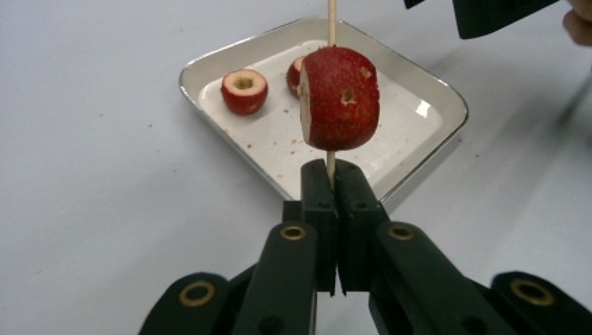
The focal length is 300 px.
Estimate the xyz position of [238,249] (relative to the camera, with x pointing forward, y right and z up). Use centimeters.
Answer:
(14.5, -2.7, -4.0)

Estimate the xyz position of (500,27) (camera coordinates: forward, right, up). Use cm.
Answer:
(13.1, 9.0, 6.1)

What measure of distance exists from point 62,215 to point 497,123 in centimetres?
28.0

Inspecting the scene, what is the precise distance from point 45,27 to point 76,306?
22.7cm

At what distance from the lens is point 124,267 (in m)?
0.14

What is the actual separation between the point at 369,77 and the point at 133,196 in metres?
0.14

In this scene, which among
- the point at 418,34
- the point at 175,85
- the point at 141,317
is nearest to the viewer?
the point at 141,317

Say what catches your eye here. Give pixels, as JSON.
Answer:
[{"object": "thin wooden skewer", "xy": [333, 17]}]

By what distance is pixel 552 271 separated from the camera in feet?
0.51

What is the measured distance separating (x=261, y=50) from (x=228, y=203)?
128 mm

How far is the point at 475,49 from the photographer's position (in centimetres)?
28.5

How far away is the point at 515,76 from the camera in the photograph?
0.866 feet

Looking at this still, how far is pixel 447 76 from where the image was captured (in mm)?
252

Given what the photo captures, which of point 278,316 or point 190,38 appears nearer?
point 278,316

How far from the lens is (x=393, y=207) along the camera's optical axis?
168mm

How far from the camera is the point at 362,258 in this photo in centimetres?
7.2

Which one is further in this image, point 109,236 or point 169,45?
point 169,45

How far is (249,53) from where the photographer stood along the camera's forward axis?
0.732ft
